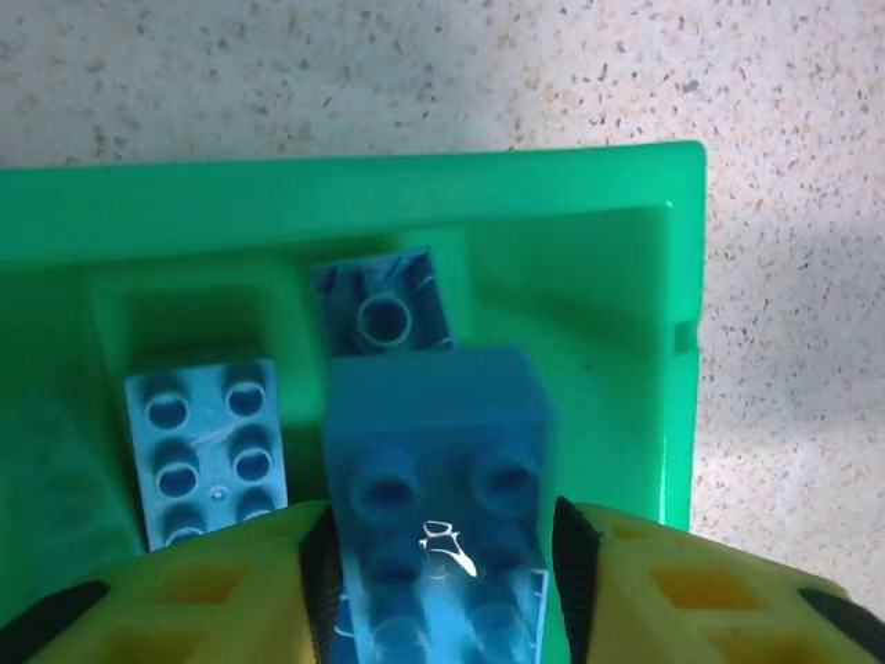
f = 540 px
Query: What is the Euclidean distance from the gripper fingertips to the studded blue lego at (203, 422) in mm? Roughly is fine.
Result: 63 mm
